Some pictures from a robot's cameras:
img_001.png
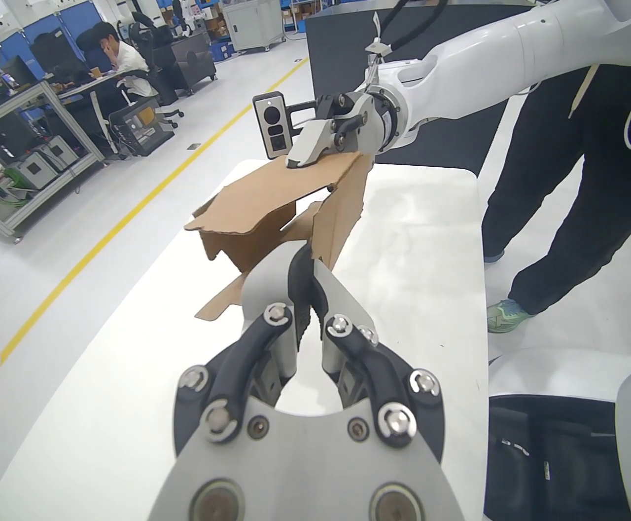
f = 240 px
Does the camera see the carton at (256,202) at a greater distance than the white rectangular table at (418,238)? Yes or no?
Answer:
no
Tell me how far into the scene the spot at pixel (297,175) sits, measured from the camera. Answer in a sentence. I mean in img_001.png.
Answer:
The spot at pixel (297,175) has a depth from the camera of 6.3 inches.
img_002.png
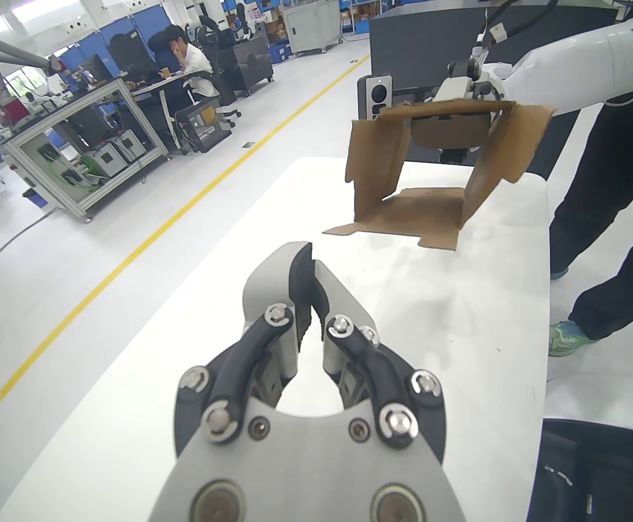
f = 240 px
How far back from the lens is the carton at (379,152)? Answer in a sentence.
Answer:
The carton at (379,152) appears at a camera distance of 7.2 inches.
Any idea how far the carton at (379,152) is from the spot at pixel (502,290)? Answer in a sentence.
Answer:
A straight line from the carton at (379,152) to the spot at pixel (502,290) would be 11.5 inches long.
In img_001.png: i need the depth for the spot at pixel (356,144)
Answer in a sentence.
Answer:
The spot at pixel (356,144) lies at roughly 8.3 inches from the camera.
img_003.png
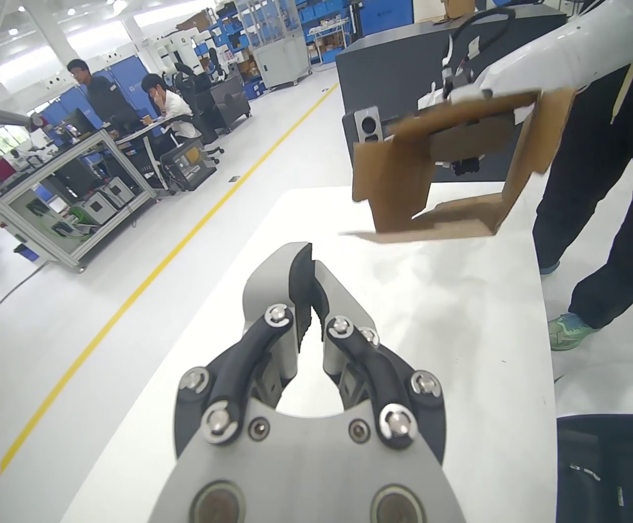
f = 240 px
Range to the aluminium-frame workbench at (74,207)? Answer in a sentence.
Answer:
Measured from the camera, the aluminium-frame workbench at (74,207) is 86.3 inches away.
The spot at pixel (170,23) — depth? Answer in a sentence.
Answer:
The camera sees the spot at pixel (170,23) at a depth of 182.8 inches.
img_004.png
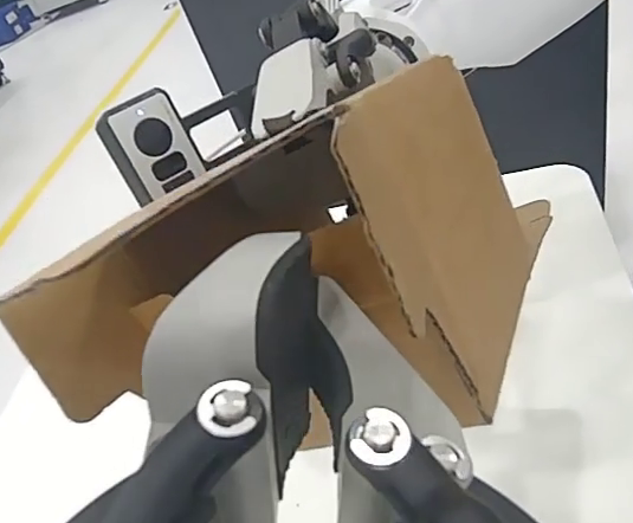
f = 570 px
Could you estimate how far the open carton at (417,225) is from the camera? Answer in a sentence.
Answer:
From the lens, the open carton at (417,225) is about 4.8 inches away.
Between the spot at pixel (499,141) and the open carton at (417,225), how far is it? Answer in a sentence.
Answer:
The distance from the open carton at (417,225) to the spot at pixel (499,141) is 44.2 inches.
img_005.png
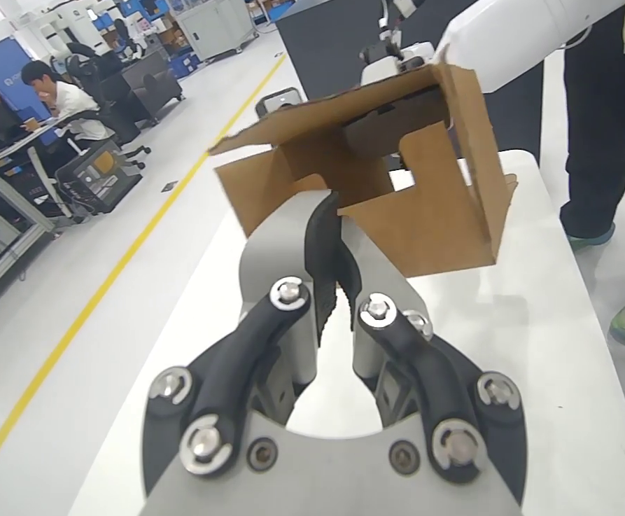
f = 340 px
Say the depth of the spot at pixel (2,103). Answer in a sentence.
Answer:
The spot at pixel (2,103) lies at roughly 88.3 inches from the camera.
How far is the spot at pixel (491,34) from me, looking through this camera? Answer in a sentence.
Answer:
The spot at pixel (491,34) has a depth from the camera of 11.3 inches.
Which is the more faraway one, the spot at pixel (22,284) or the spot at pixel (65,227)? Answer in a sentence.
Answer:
Comparing the spot at pixel (22,284) with the spot at pixel (65,227), the object at greater depth is the spot at pixel (65,227).
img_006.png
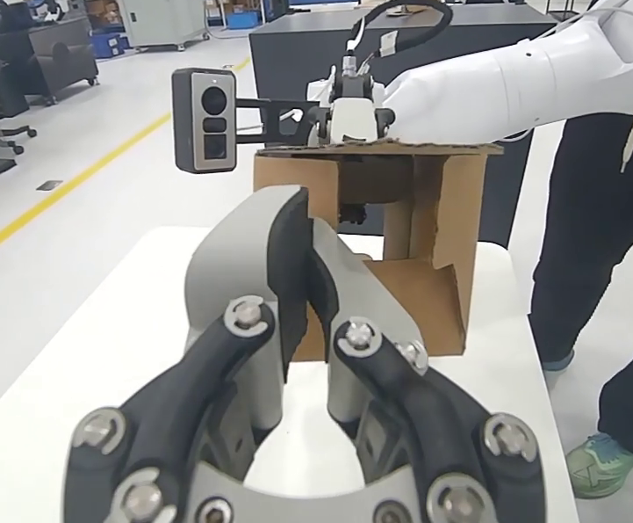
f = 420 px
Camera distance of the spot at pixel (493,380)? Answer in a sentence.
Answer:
The spot at pixel (493,380) has a depth from the camera of 17.9 inches.
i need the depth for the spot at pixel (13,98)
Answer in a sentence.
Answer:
The distance from the camera to the spot at pixel (13,98) is 128.3 inches.
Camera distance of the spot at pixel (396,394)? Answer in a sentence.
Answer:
The camera sees the spot at pixel (396,394) at a depth of 3.1 inches.
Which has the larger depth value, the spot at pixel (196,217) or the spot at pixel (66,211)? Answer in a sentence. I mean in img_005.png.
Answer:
Of the two, the spot at pixel (196,217) and the spot at pixel (66,211), the farther is the spot at pixel (66,211).
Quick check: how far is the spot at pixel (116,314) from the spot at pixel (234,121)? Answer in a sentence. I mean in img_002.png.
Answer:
Taking depth into account, the spot at pixel (116,314) and the spot at pixel (234,121) are 108.3 inches apart.
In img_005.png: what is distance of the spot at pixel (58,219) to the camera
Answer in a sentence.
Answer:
The camera is separated from the spot at pixel (58,219) by 108.2 inches.
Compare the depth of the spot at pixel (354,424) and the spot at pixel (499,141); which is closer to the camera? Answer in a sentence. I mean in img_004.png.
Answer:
The spot at pixel (354,424) and the spot at pixel (499,141) differ in depth, and the closer of them is the spot at pixel (354,424).
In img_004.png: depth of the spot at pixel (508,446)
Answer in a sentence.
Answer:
Along the camera's viewing axis, the spot at pixel (508,446) is 14.8 inches out.
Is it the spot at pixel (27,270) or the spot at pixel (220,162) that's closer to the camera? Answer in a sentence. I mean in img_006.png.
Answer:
Between the spot at pixel (27,270) and the spot at pixel (220,162), the one that comes first in depth is the spot at pixel (220,162).
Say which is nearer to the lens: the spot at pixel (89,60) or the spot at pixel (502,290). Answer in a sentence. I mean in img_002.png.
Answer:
Of the spot at pixel (89,60) and the spot at pixel (502,290), the lower depth value goes to the spot at pixel (502,290).
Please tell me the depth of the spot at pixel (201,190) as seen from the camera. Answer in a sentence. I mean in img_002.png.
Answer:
The spot at pixel (201,190) has a depth from the camera of 81.3 inches.
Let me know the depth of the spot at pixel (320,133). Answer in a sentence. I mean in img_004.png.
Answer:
Seen from the camera, the spot at pixel (320,133) lies at a depth of 6.4 inches.
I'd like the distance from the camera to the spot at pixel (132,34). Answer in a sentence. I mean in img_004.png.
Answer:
In camera coordinates, the spot at pixel (132,34) has a depth of 159.8 inches.
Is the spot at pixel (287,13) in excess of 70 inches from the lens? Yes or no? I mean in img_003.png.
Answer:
yes
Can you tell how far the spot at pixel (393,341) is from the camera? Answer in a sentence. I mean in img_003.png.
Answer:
The camera sees the spot at pixel (393,341) at a depth of 13.8 inches.
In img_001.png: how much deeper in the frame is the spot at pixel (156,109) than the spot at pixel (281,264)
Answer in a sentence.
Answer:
Relative to the camera, the spot at pixel (156,109) is deeper than the spot at pixel (281,264) by 93.3 inches.
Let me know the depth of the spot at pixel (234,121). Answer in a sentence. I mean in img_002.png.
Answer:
The image puts the spot at pixel (234,121) at a depth of 120.0 inches.
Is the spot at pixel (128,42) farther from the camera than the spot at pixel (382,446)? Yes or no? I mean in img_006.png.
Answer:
yes
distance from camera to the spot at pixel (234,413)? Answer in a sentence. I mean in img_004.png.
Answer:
The spot at pixel (234,413) appears at a camera distance of 3.3 inches.
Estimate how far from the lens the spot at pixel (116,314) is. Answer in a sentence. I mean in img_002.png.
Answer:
From the lens, the spot at pixel (116,314) is about 54.2 inches away.
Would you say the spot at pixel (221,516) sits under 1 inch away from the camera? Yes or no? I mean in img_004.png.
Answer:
no
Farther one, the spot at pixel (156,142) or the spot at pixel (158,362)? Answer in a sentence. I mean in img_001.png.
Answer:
Comparing how far the spot at pixel (156,142) and the spot at pixel (158,362) are from the camera, the farther is the spot at pixel (156,142).
